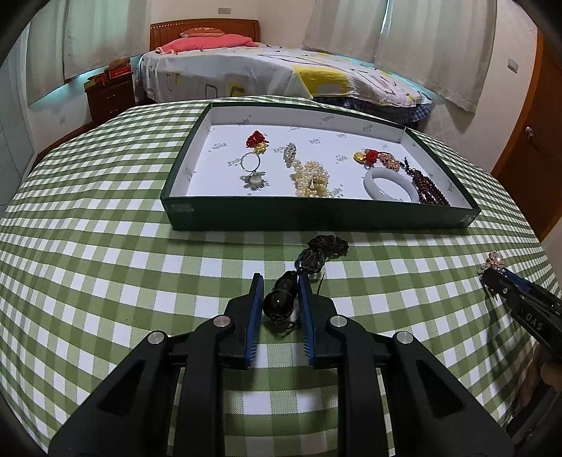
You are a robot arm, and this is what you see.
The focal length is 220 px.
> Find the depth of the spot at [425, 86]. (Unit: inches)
41.9 inches
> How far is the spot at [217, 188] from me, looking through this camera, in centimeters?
18.9 centimeters
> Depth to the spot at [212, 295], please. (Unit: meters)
0.126 meters
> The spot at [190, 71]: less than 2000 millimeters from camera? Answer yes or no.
yes
